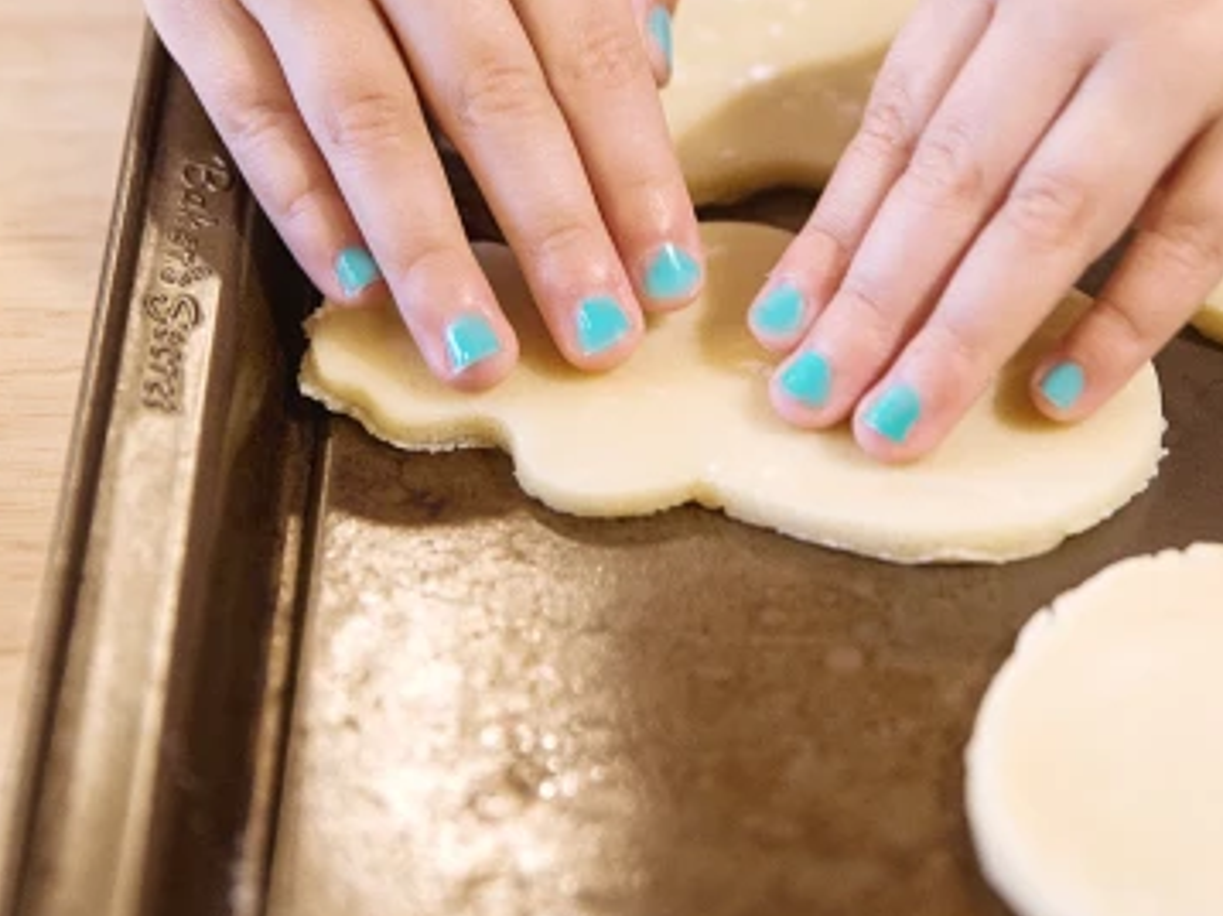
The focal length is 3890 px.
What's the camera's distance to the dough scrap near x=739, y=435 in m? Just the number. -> 0.49
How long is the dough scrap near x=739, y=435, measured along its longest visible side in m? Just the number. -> 0.11
